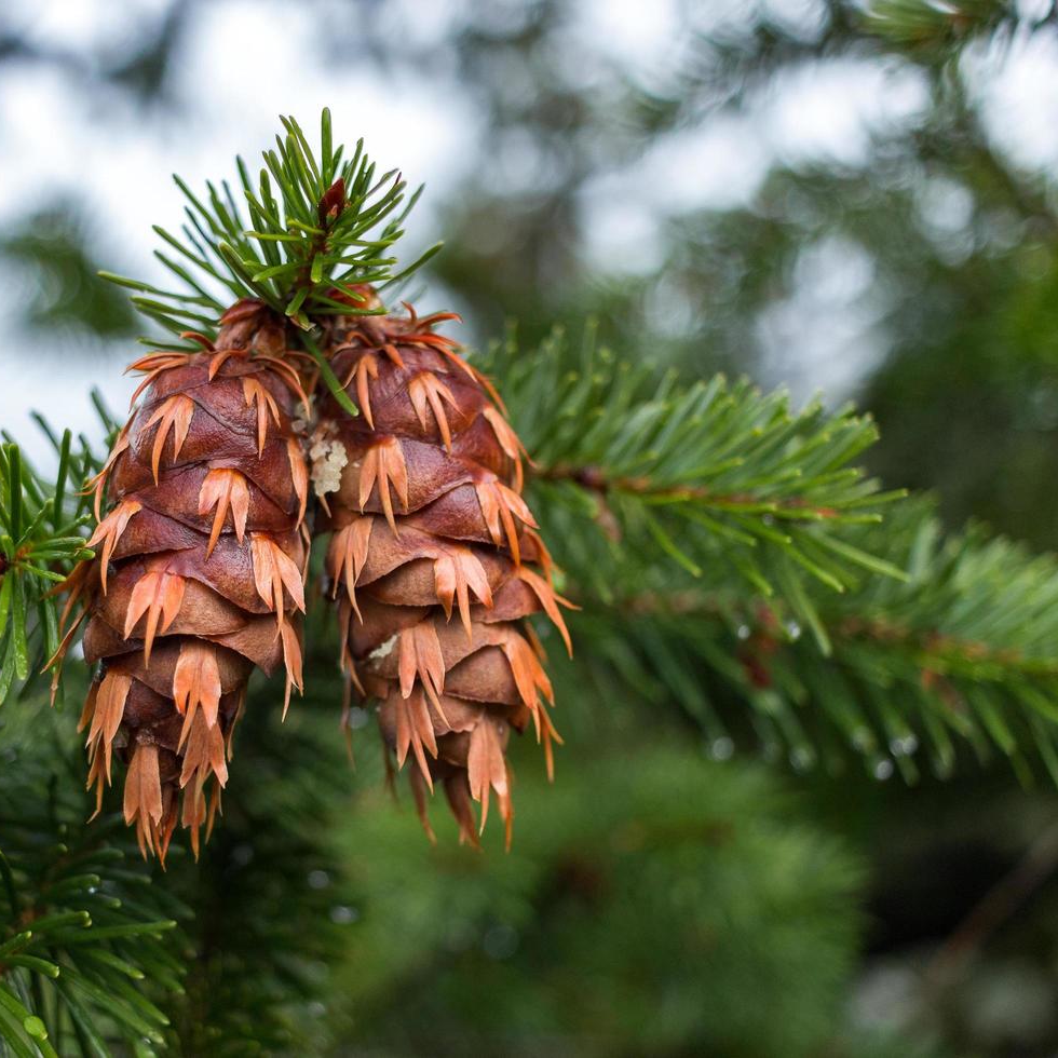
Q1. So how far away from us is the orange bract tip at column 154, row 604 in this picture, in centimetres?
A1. 16.9

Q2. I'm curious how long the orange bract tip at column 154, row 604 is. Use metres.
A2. 0.012

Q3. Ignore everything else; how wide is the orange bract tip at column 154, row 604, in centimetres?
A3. 0.7

